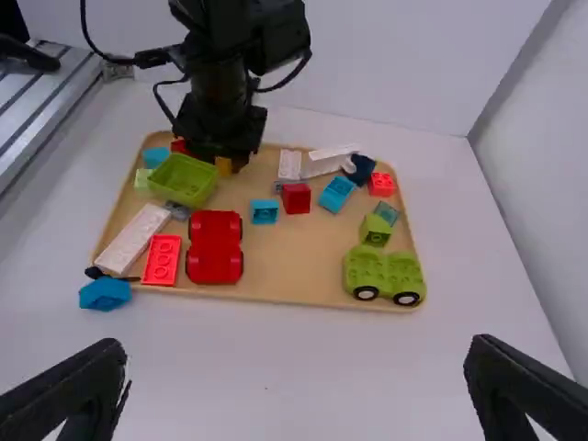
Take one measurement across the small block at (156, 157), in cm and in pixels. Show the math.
True span ≈ 3.0 cm
Opposite edges: (143, 159), (167, 156)
Apparent span = √((167 − 143)² + (159 − 156)²) = 24 px
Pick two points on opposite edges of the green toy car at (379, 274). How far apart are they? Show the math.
True span ≈ 9.5 cm
Opposite edges: (344, 270), (424, 281)
Apparent span = √((424 − 344)² + (281 − 270)²) = 81 px
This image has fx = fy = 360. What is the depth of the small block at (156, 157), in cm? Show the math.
Depth = focal length × true span / apparent span = 360 × 3.0 / 24 = 45.0 cm
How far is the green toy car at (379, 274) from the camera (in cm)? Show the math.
Depth = focal length × true span / apparent span = 360 × 9.5 / 81 = 42.2 cm
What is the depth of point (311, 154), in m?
0.497
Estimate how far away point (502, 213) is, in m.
0.603
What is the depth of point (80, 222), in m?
0.420
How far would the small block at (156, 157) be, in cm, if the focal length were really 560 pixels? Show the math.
Depth = focal length × true span / apparent span = 560 × 3.0 / 24 = 70.0 cm
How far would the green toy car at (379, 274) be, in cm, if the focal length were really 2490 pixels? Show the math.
Depth = focal length × true span / apparent span = 2490 × 9.5 / 81 = 292.0 cm
